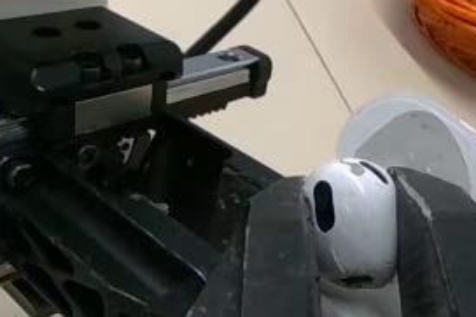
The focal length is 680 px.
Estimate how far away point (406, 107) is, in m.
0.119
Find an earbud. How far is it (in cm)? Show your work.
Location: (349, 193)
Edge pixels: (347, 159), (353, 285)
Size in the image = sqrt((353 - 347)**2 + (285 - 159)**2) = 126 px
True size ~ 1.7 cm
Depth = focal length * true size / size in the image = 680 * 1.7 / 126 = 9.2 cm
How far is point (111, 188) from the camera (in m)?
0.140
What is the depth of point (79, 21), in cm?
15.9
